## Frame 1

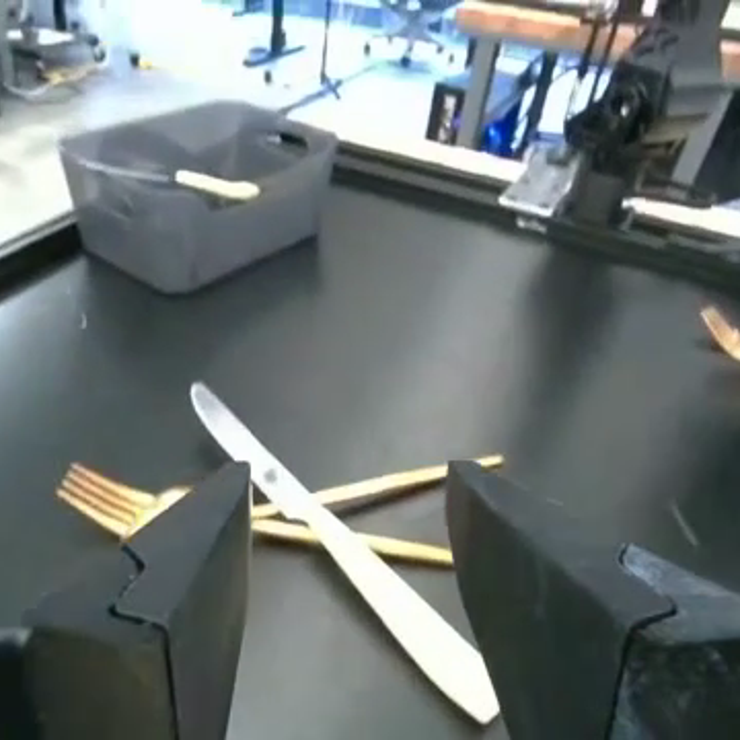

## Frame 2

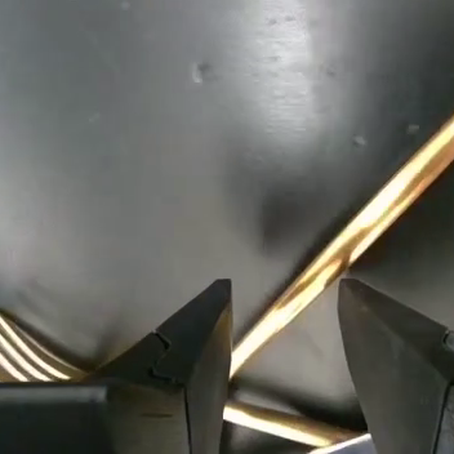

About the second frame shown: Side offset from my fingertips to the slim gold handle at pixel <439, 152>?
34 millimetres right to line up with the slim gold handle at pixel <439, 152>.
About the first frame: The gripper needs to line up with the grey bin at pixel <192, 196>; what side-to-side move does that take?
I'd say 77 millimetres left.
